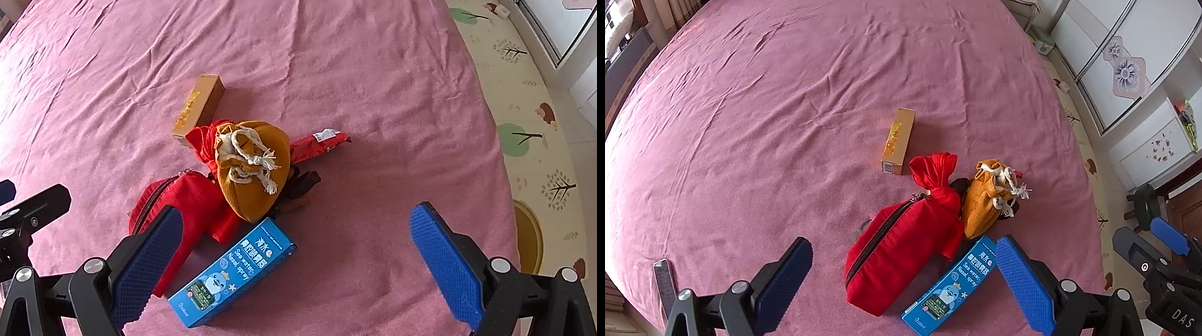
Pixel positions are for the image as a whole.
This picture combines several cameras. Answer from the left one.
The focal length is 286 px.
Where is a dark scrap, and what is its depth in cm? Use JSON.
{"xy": [303, 185], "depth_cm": 32.7}
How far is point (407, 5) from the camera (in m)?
0.57
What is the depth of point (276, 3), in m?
0.60
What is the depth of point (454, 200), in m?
0.36
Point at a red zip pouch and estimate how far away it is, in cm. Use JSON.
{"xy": [196, 194], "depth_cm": 32.3}
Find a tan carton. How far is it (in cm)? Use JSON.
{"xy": [199, 104], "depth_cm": 43.4}
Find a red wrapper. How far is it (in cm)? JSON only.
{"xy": [322, 142], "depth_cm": 39.0}
